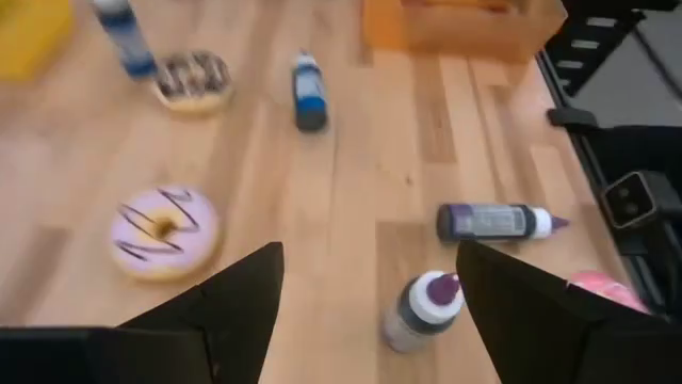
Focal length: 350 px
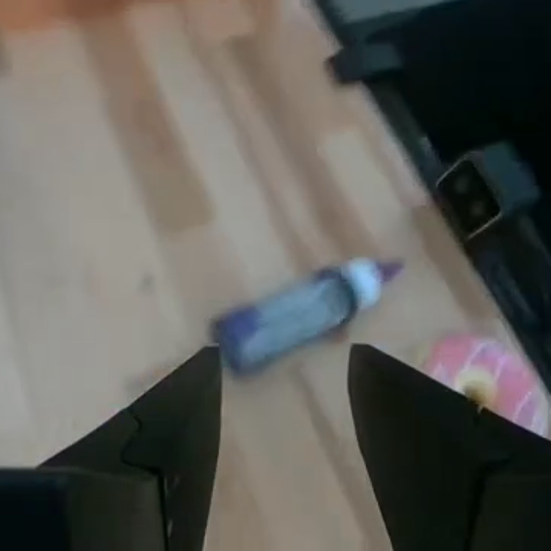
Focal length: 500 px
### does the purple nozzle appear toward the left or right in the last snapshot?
Right

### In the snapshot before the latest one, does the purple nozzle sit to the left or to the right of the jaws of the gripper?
Right

